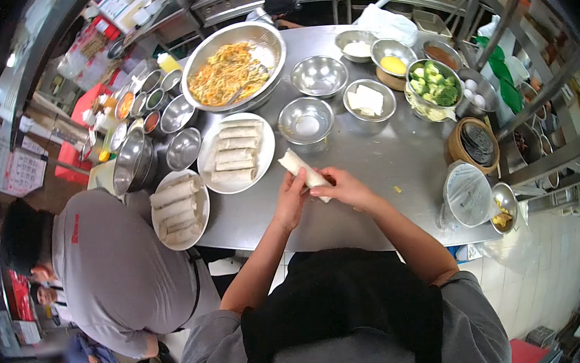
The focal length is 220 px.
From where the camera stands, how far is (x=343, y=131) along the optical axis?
1.981 feet

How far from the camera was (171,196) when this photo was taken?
1.825ft

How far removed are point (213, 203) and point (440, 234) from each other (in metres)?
0.671

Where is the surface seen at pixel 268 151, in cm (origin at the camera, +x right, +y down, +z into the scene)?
(-6.0, -8.5, 59.6)

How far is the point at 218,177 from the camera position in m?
0.599

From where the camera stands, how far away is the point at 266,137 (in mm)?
611

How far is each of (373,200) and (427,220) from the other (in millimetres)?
239

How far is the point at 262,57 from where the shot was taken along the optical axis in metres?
0.634

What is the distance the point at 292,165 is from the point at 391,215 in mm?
234

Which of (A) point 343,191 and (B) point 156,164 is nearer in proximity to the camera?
(A) point 343,191

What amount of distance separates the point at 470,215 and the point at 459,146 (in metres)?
0.194

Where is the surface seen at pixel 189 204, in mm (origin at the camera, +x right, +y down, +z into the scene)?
(-284, 61, 559)

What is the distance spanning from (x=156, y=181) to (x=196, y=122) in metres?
0.279

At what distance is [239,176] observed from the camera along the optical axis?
1.931 ft

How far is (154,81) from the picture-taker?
0.841 metres

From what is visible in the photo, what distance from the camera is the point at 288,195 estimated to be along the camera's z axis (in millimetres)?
446

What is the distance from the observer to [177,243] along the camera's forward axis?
57.7 centimetres

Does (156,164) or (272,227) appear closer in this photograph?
(272,227)

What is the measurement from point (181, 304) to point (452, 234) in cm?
85.1

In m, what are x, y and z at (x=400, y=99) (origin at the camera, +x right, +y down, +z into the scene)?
(0.368, -0.281, 0.616)
